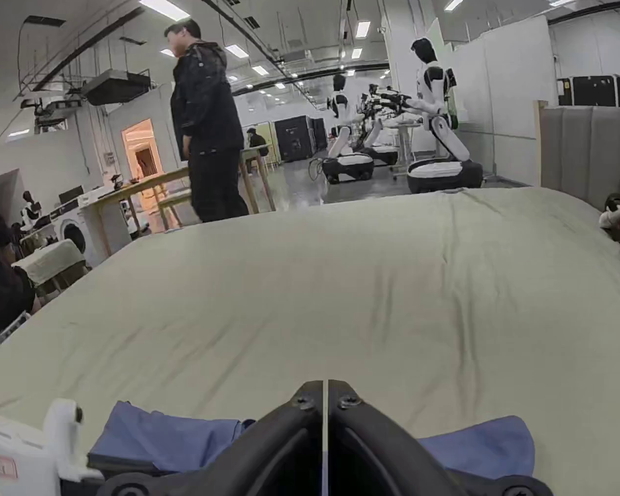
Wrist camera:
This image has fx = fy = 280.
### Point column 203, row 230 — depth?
115.7 centimeters

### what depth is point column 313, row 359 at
35.3 centimeters

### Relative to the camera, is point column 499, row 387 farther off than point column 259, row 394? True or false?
False

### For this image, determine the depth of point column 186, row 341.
43.4 centimeters

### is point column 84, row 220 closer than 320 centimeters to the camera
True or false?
True

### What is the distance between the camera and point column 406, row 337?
35.5 centimeters

